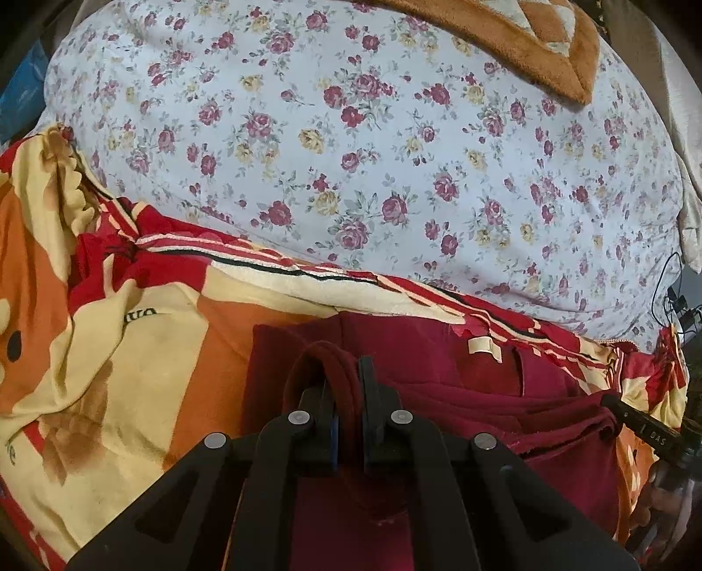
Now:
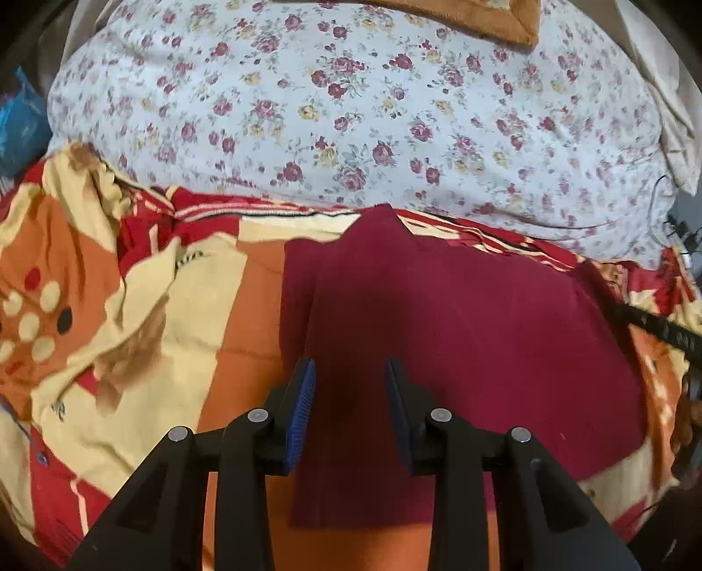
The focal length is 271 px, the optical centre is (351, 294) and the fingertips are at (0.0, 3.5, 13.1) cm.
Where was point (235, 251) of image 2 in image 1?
[195, 313]
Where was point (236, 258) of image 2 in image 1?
[195, 325]
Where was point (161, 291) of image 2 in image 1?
[105, 354]
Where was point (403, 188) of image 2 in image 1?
[411, 255]
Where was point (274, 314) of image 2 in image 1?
[232, 417]
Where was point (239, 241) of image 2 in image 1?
[202, 298]
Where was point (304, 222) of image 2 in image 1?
[284, 283]
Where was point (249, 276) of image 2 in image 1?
[207, 355]
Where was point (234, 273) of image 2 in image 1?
[190, 345]
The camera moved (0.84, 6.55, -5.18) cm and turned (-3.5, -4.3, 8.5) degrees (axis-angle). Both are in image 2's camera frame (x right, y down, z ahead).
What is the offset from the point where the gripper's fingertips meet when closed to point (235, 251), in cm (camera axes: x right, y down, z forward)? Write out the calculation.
In image 1: (195, 313)
Lens distortion: too large to triangulate
Estimated depth ≈ 25.7 cm
Right of the camera ≈ -11.9 cm
Down from the camera ≈ -4.5 cm
Offset = (right, down, depth) - fingertips = (-11.9, -4.5, 25.7) - (0.0, 3.5, 13.1) = (-11.9, -8.0, 12.6) cm
Would closing now pinch that exact spot? no
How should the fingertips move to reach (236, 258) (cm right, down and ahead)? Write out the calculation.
In image 1: (195, 325)
Lens distortion: too large to triangulate
Estimated depth ≈ 25.0 cm
Right of the camera ≈ -11.4 cm
Down from the camera ≈ -3.6 cm
Offset = (right, down, depth) - fingertips = (-11.4, -3.6, 25.0) - (0.0, 3.5, 13.1) = (-11.4, -7.1, 11.9) cm
Would closing now pinch that exact spot? no
